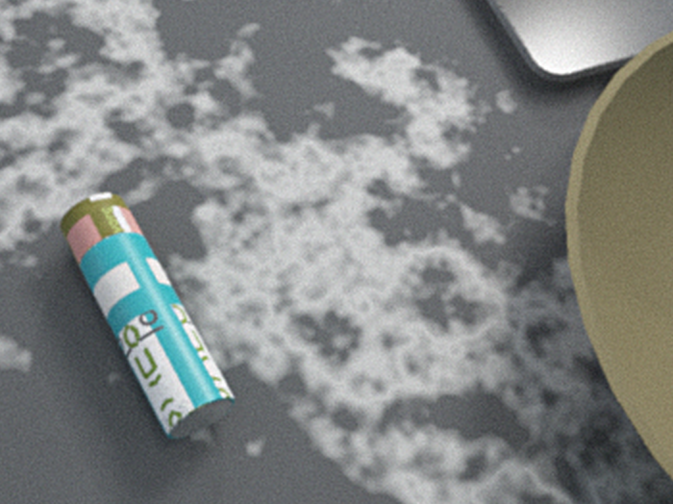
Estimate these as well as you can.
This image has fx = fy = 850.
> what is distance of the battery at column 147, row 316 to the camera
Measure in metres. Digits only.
0.206
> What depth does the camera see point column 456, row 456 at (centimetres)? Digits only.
21.7
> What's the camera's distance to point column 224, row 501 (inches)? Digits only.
8.1
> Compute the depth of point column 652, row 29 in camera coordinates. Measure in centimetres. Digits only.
28.8
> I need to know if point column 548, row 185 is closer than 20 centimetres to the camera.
No.
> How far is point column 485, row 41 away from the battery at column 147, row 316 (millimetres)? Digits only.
153
